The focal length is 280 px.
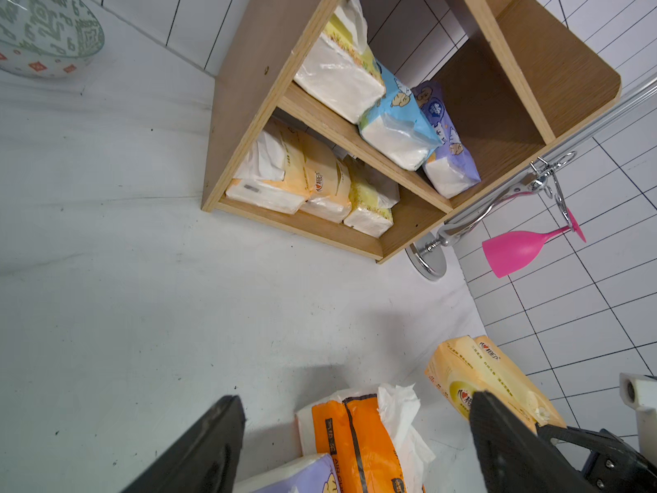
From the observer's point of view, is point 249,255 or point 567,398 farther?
point 567,398

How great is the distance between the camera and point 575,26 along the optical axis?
49.1cm

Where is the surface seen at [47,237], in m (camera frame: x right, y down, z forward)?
(-0.226, -0.007, 0.242)

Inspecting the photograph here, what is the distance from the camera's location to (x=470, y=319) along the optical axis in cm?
67.6

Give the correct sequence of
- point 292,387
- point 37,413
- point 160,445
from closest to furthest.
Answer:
point 37,413 → point 160,445 → point 292,387

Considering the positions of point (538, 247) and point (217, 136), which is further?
point (538, 247)

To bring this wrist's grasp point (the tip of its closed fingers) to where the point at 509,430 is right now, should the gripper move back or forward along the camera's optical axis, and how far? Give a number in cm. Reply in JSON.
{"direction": "back", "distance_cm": 2.6}

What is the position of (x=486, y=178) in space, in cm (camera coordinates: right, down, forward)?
(23.0, -9.2, 38.4)

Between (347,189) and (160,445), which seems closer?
(160,445)

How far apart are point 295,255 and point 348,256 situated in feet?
0.368

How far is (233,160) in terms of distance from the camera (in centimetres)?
29.1

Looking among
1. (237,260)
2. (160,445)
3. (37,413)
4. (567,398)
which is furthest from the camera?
(567,398)

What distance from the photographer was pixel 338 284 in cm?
43.0

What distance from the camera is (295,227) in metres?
0.399

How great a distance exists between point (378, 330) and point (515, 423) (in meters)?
0.377

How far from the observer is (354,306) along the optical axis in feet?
1.408

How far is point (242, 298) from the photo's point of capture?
32.1 cm

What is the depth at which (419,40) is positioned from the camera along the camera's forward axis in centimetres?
49.7

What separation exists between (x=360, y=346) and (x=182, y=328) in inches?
9.24

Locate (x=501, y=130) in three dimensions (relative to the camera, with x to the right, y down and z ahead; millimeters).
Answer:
(251, -157, 380)

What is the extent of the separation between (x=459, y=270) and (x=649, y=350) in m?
0.404

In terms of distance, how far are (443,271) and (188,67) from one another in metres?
0.623

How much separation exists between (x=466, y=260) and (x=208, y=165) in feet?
2.613

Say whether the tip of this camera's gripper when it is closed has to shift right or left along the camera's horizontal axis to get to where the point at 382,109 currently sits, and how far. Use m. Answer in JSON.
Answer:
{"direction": "right", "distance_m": 0.052}

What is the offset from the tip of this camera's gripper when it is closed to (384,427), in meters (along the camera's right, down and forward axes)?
(0.047, 0.111, 0.165)

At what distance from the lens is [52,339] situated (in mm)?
216

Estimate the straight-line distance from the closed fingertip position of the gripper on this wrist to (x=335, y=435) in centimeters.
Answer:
19.4
